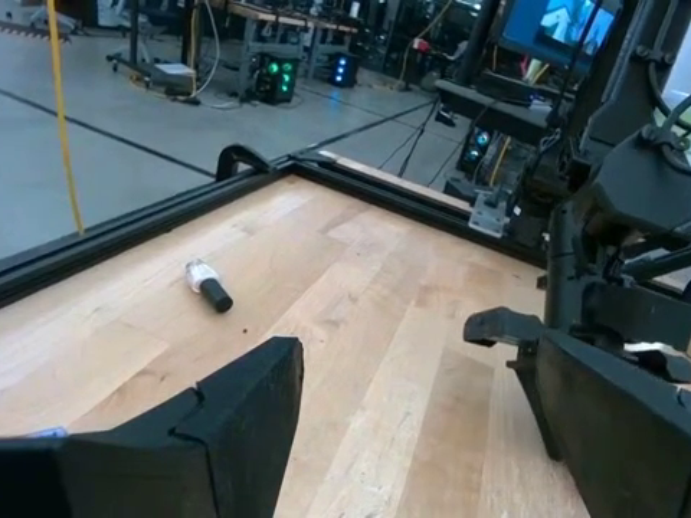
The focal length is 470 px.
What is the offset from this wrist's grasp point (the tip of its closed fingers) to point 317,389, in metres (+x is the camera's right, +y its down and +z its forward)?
(-0.037, 0.074, 0.230)

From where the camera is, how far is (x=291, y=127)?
4212 mm

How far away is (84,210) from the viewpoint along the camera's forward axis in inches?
85.37

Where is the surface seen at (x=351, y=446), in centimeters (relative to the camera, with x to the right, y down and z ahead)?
(0.4, 12.1, 29.9)

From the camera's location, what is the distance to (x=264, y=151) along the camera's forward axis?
3507 mm

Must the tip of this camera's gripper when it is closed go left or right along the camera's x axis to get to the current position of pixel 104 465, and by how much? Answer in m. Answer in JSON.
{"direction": "left", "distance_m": 0.038}

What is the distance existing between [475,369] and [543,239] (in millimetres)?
327

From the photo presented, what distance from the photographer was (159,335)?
13.72 inches

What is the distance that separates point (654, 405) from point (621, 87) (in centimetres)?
41.0

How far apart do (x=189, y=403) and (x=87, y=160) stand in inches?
117.13

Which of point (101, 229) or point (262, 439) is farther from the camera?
point (101, 229)

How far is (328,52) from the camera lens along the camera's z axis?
5.565 m

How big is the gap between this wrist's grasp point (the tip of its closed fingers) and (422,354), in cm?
30.3

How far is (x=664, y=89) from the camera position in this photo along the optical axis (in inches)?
15.06

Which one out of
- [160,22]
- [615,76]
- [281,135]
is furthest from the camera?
[160,22]

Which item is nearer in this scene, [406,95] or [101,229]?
[101,229]

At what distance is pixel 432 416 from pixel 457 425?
0.062 ft

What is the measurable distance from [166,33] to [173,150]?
235.1 cm

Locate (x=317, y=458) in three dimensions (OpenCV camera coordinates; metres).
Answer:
(-0.017, 0.122, 0.286)

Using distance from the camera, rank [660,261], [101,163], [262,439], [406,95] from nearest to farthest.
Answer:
[262,439] → [660,261] → [101,163] → [406,95]

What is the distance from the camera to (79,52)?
466.5 cm

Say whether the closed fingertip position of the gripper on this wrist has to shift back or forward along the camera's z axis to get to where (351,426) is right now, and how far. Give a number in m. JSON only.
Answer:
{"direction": "forward", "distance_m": 0.205}

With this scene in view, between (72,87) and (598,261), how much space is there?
4.260 metres

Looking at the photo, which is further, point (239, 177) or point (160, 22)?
point (160, 22)

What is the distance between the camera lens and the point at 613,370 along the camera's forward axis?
79 millimetres

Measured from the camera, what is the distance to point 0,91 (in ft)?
10.598

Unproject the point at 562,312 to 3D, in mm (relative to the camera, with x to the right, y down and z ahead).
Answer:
(161, 40, 337)
